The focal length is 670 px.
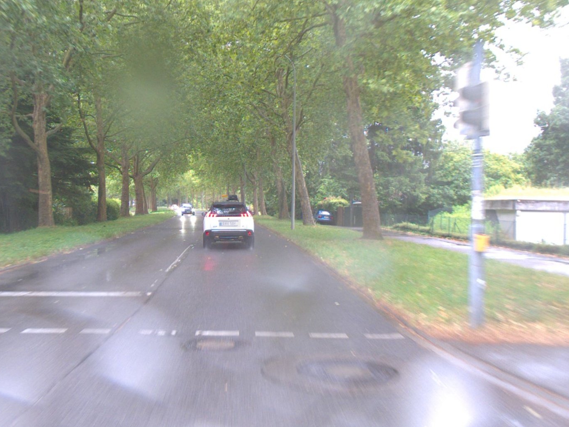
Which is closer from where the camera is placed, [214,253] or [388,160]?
[214,253]

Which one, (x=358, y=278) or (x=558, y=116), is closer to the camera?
(x=358, y=278)

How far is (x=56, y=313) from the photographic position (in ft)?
29.3

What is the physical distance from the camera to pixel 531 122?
217 feet

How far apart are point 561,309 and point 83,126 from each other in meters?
51.6

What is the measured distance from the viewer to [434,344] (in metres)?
7.65

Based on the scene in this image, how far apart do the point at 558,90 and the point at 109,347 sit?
63.5 meters

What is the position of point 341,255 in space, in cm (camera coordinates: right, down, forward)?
(147, 104, 1750)

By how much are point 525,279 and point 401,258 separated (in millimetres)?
4620

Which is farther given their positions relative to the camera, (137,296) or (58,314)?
(137,296)

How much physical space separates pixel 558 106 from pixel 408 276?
5393cm

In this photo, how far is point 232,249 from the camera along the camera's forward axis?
21981 mm

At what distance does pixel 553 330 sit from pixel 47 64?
779 inches

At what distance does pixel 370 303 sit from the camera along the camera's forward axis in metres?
10.5

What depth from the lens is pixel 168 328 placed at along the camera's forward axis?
8.30m

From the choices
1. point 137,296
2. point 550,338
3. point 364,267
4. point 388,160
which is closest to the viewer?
point 550,338

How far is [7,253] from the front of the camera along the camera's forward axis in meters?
16.7

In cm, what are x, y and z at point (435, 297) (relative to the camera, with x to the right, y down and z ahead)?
(221, 117, 988)

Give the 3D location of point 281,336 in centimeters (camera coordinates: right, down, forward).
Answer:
(-3, 139, 797)

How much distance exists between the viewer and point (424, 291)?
34.8 feet

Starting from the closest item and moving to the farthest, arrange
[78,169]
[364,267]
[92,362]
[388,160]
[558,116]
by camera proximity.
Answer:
[92,362] → [364,267] → [78,169] → [388,160] → [558,116]

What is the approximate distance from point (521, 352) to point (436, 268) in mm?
6876

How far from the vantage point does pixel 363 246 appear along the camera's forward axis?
19403 mm
